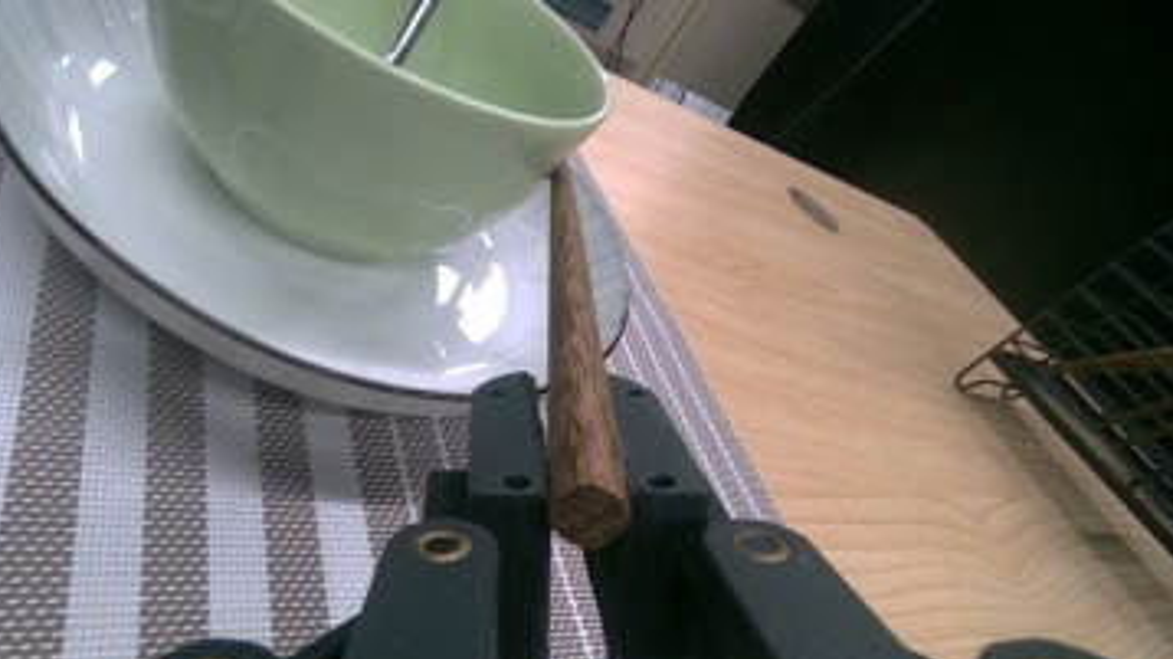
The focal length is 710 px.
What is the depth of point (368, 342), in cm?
18.5
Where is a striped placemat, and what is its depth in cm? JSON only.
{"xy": [76, 503], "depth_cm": 13.0}
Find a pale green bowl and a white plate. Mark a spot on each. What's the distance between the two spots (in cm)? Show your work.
Pale green bowl: at (375, 155), depth ≈ 15.3 cm
White plate: at (375, 336), depth ≈ 18.9 cm
Offset across the image ≈ 3.6 cm
Depth offset = 18.9 − 15.3 = 3.6 cm
Distance = √(offset across the image² + depth offset²) = √(3.6² + 3.6²) = 5.1 cm
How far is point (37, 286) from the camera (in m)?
0.155
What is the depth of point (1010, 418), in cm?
43.9
